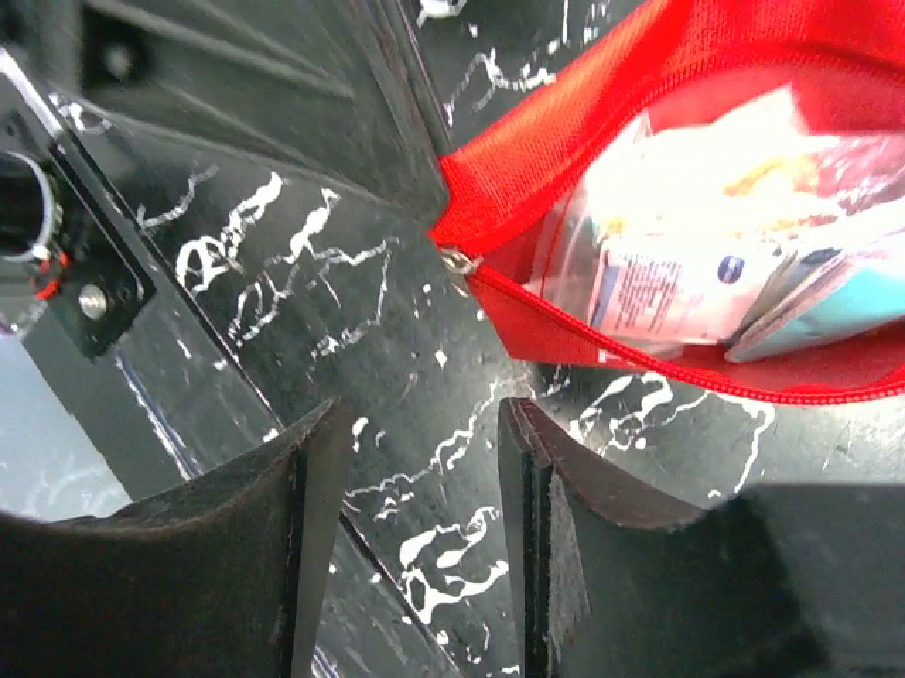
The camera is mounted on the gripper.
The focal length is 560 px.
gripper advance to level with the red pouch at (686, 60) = 2 inches
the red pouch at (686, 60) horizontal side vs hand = right
